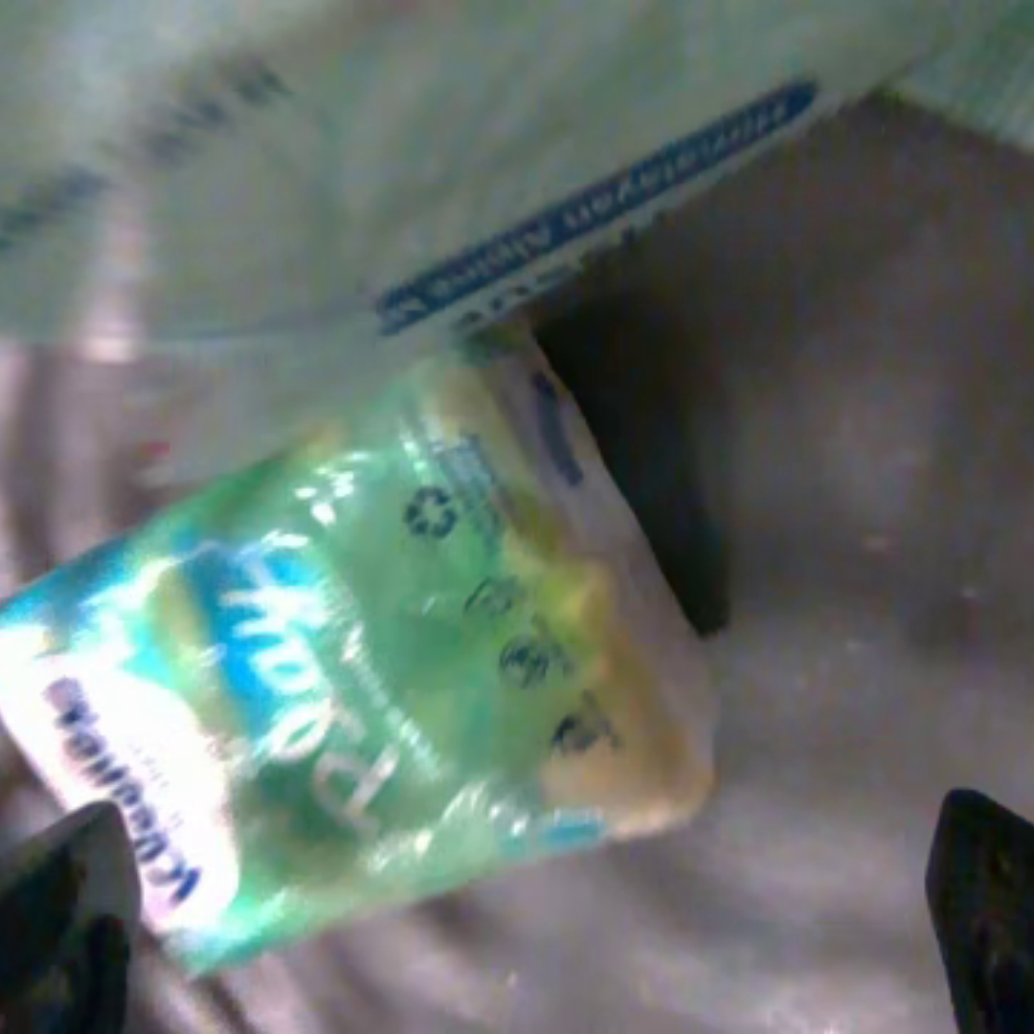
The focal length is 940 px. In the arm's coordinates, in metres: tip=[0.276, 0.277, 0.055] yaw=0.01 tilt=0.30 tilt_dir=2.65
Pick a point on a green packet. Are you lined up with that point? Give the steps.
Green packet: at (360, 673)
Where the gripper would land: (528, 848)
Gap right in the image: about -0.016 m
Gap up in the image: about 0.021 m
Image right, in the arm's axes = (cos(yaw), sin(yaw)) = (cos(0.01), sin(0.01)) = (1.000, 0.010)
Image up, in the arm's axes = (-sin(yaw), cos(yaw)) = (-0.010, 1.000)
Move = gap right * image right + gap up * image up = -0.016 * (1.000, 0.010) + 0.021 * (-0.010, 1.000) = (-0.016, 0.021) m
New position = tip + move = (0.276, 0.277) + (-0.016, 0.021) = (0.260, 0.298) m
Length of the move = sqrt((-0.016)^2 + 0.021^2) = 0.026 m
Lined up (within 0.02 m)? 0.026 >= 0.02, so no
